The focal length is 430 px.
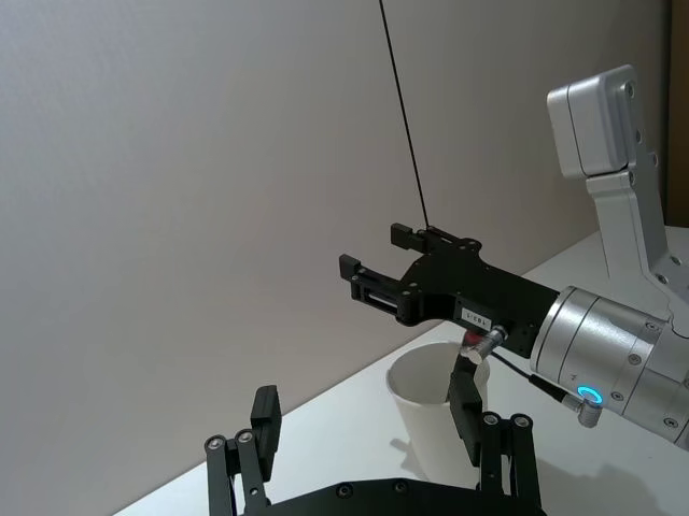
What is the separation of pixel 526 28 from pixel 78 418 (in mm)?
730

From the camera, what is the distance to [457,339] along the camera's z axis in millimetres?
589

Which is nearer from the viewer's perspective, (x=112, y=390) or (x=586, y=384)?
(x=586, y=384)

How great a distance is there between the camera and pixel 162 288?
43.4 cm

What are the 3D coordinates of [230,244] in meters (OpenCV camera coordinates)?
(-0.124, -0.008, 0.460)

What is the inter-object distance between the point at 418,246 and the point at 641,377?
7.20 inches

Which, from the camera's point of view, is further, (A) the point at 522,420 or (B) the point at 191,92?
(B) the point at 191,92

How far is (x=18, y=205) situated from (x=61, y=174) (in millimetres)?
43

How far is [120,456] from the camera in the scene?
0.443 m

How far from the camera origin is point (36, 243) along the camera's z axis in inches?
14.72

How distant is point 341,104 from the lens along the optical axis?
1.601 feet

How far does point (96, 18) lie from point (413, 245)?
1.104ft

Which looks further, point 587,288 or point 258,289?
point 587,288

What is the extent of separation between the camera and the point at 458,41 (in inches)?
21.40

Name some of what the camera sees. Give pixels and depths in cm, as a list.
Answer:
- white paper cup (415, 389): 39.4 cm

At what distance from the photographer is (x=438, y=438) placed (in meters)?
0.331

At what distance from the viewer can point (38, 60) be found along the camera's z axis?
1.150 feet

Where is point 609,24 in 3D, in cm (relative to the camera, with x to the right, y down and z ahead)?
(42.1, -36.3, 66.9)
